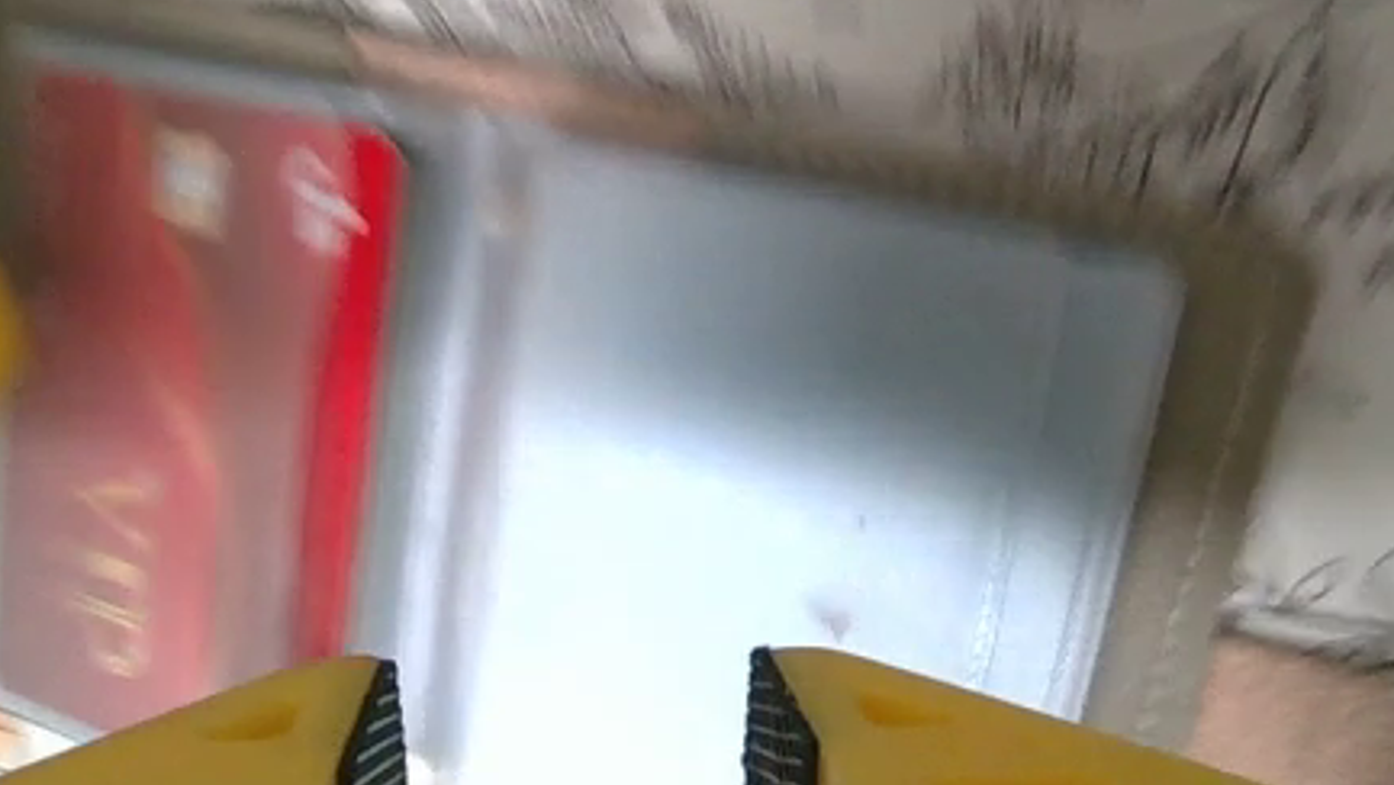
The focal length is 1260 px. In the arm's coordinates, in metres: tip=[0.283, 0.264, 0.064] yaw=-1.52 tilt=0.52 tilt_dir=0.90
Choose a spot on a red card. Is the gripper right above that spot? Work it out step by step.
Red card: pixel (181, 378)
Spot straight below the gripper: (727, 529)
Gap right in the picture ≈ -0.066 m
Gap up in the picture ≈ 0.012 m
Picture right, in the arm's axes = (cos(yaw), sin(yaw)) = (cos(-1.52), sin(-1.52)) = (0.051, -0.999)
Picture up, in the arm's axes = (-sin(yaw), cos(yaw)) = (0.999, 0.051)
Move = gap right · picture right + gap up · picture up = -0.066 · (0.051, -0.999) + 0.012 · (0.999, 0.051) = (0.009, 0.067) m
New position = tip + move = (0.283, 0.264) + (0.009, 0.067) = (0.292, 0.331) m
Length of the move = √(0.009² + 0.067²) = 0.068 m
Lined up (within 0.02 m)? 0.068 ≥ 0.02, so no
